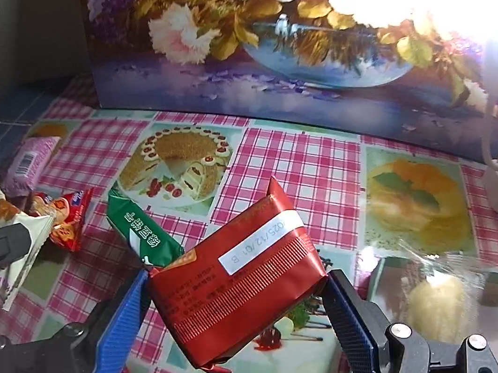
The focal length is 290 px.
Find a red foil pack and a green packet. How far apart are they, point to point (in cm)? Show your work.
Red foil pack: at (229, 300), depth ≈ 9.6 cm
Green packet: at (140, 230), depth ≈ 20.1 cm
Offset in the image plane ≈ 6.7 cm
Depth offset = 20.1 − 9.6 = 10.5 cm
Total distance = √(offset in the image plane² + depth offset²) = √(6.7² + 10.5²) = 12.5 cm
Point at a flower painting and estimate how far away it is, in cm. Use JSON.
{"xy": [276, 5], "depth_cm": 23.2}
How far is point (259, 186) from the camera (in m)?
0.260
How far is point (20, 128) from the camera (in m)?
0.412
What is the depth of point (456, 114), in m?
0.226
